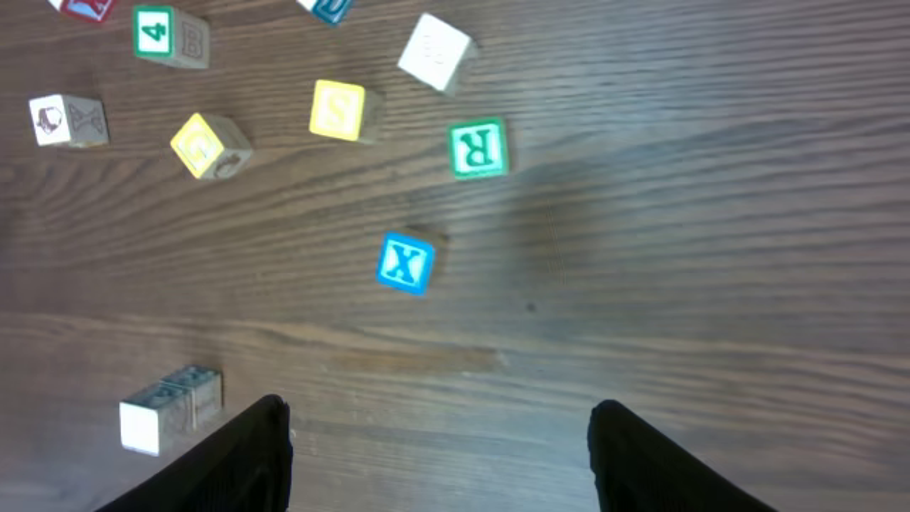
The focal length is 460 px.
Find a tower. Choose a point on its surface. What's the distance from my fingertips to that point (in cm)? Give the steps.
Where the fingertips would meet: pixel (449, 423), depth ≈ 9.5 cm
Tower: pixel (171, 406), depth ≈ 30.0 cm
Ahead = object depth - fingertip depth = 30.0 - 9.5 = 20.5 cm
Right of the fingertips ≈ -18.3 cm
Down from the fingertips ≈ 6.5 cm
Total distance = √(ahead² + right² + down²) = √(20.5² + (-18.3)² + 6.5²) = 28.2 cm
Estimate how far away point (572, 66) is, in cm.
25.4
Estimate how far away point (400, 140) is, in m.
0.284
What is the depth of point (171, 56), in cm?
28.3
